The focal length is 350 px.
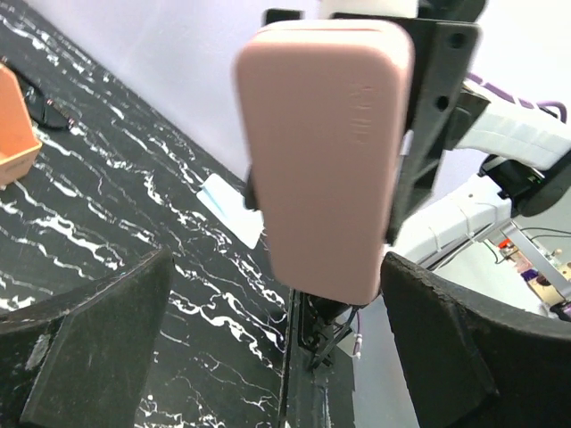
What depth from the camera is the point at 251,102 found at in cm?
14.9

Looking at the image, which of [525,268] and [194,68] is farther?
[525,268]

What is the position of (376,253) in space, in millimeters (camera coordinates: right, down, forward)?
(52, 20, 187)

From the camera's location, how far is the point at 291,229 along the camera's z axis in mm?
194

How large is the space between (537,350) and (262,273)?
0.515 metres

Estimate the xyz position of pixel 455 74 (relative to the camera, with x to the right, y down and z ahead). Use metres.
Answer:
(0.095, -0.076, 0.186)

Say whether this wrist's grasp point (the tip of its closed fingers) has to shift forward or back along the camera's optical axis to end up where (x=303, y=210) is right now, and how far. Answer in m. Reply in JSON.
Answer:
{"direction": "forward", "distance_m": 0.032}

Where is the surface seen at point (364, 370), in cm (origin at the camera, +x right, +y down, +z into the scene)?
(14.2, 25.6, 57.7)

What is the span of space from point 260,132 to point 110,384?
111mm

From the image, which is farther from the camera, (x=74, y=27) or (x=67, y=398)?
(x=74, y=27)

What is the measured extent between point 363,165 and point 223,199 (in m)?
0.506

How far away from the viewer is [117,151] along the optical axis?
0.516 metres

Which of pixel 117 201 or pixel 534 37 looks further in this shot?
pixel 534 37

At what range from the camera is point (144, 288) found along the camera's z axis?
0.394 ft

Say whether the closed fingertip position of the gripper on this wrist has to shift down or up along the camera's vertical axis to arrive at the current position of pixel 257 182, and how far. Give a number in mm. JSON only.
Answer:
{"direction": "up", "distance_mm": 36}

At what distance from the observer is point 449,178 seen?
2.402ft

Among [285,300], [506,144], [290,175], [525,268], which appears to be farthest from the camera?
[525,268]

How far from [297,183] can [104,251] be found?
292mm

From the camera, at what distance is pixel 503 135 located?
37.9cm

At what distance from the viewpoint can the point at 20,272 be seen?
30.1cm

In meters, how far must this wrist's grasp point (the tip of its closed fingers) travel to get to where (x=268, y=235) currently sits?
0.056

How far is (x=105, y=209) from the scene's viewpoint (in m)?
0.420

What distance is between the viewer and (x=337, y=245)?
19.1 cm

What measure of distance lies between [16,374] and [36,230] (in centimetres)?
33.5

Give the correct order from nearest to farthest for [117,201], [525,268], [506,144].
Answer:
[506,144] < [117,201] < [525,268]

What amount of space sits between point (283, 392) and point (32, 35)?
67.1cm

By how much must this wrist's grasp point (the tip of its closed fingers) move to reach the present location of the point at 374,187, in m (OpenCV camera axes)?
(0.045, -0.032, 0.009)
